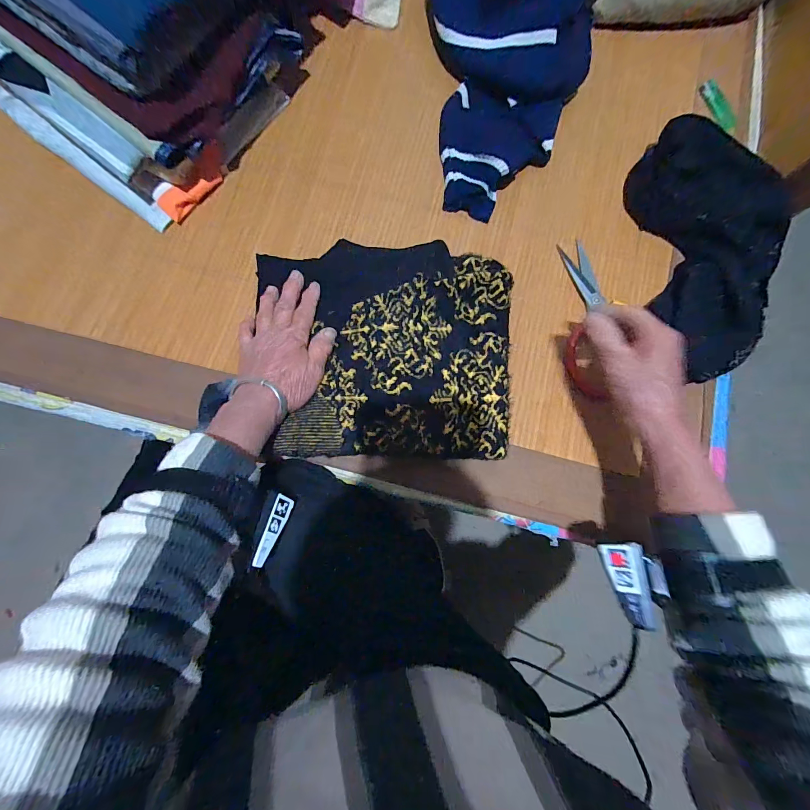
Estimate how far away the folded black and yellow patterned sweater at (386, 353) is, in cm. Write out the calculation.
Endpoints: (257, 294), (512, 294)
Actual span: about 27.8 cm
Span in the image = 512 - 257 = 255 px
Focal length: about 360 px
Depth = focal length * actual span / span in the image = 360 * 27.8 / 255 = 39.2 cm
